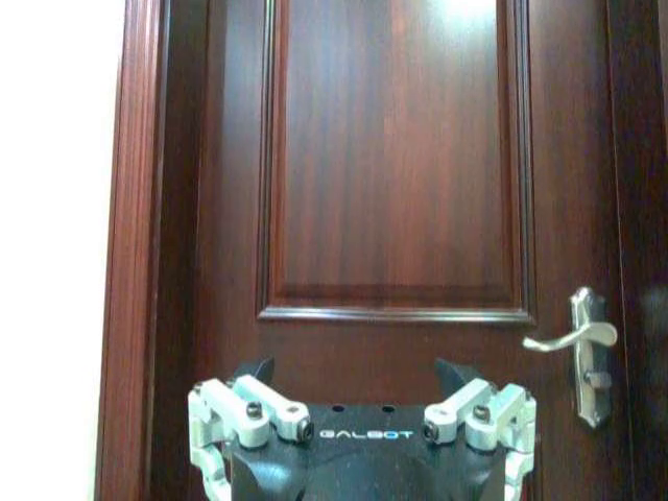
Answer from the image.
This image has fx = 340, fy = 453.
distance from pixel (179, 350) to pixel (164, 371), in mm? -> 38 mm
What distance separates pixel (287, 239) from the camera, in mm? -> 586 mm
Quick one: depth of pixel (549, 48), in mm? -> 543 mm
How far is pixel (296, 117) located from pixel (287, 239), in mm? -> 164 mm
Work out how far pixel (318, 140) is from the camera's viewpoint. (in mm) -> 592 mm
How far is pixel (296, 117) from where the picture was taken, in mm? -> 602 mm
